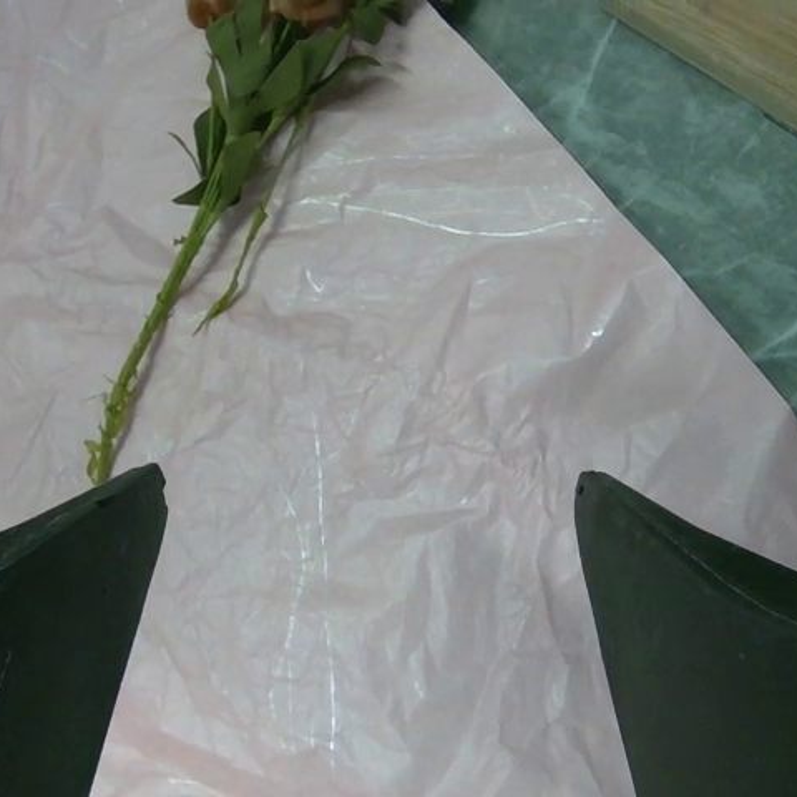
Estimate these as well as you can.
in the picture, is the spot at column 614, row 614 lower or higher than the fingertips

Lower.

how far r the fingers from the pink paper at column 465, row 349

Approx. 15.5 centimetres.

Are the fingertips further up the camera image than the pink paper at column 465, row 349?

No.

